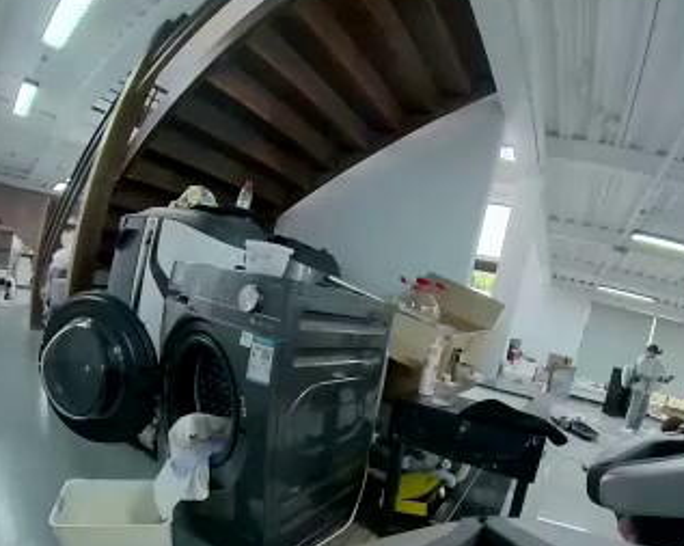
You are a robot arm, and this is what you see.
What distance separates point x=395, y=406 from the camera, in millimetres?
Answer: Depth: 987 mm.
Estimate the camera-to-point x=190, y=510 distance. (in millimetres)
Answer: Maybe 923 mm.
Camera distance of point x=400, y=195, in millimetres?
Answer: Depth: 2341 mm.
